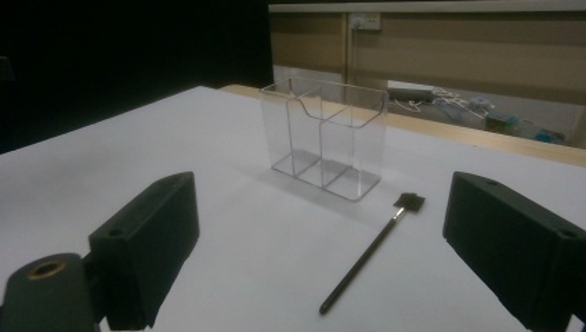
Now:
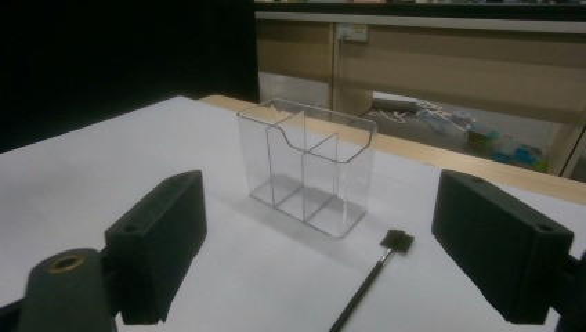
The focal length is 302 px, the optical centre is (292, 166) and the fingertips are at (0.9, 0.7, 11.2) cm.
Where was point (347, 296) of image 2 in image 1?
[362, 247]
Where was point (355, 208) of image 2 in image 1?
[370, 176]
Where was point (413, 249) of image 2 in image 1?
[424, 209]
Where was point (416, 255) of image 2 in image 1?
[427, 213]
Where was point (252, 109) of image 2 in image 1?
[273, 86]
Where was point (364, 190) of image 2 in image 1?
[378, 157]
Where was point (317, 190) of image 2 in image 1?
[334, 162]
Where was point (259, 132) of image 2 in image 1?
[279, 105]
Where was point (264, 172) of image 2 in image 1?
[285, 147]
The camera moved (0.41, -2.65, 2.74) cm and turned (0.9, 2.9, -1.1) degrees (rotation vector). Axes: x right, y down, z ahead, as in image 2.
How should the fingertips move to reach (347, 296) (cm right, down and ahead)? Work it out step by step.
Match in image 1: (362, 247)
Lens distortion: small
Corrected for the turn = (362, 247) rotated by (-0.9, -2.9, 1.1) degrees = (345, 252)
Parallax in y = 252 - 296 = -44 px
Pixels from centre = 252 - 166 = 86 px
Depth = (focal length × move down - pixels from centre × move ahead) / parallax = (302 × (-2.65) - 86 × 2.74) / (-44) = (-800.3 - 235.64) / (-44) = -1035.94 / (-44) = 23.5 cm
Right of the camera = (x - centre x) × depth / focal length = (347 - 292) × 23.5 / 302 = 4.3 cm
Down from the camera = (y - centre y) × depth / focal length = (296 - 166) × 23.5 / 302 = 10.1 cm
Offset = (right, down, depth) - fingertips = (4.3, 10.1, 23.5) - (0.9, 0.7, 11.2) = (3.4, 9.4, 12.3) cm
Would closing now pinch that exact spot? no
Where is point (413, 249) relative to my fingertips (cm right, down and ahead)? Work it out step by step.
Match in image 1: (424, 209)
Lens distortion: small
Corrected for the turn = (424, 209) rotated by (-0.9, -2.9, 1.1) degrees = (406, 215)
Parallax in y = 215 - 249 = -34 px
Pixels from centre = 215 - 166 = 49 px
Depth = (focal length × move down - pixels from centre × move ahead) / parallax = (302 × (-2.65) - 49 × 2.74) / (-34) = (-800.3 - 134.26) / (-34) = -934.56 / (-34) = 27.5 cm
Right of the camera ≈ 11.1 cm
Down from the camera ≈ 7.7 cm
Offset = (right, down, depth) - fingertips = (11.1, 7.7, 27.5) - (0.9, 0.7, 11.2) = (10.2, 7.0, 16.3) cm
Would closing now pinch that exact spot? no
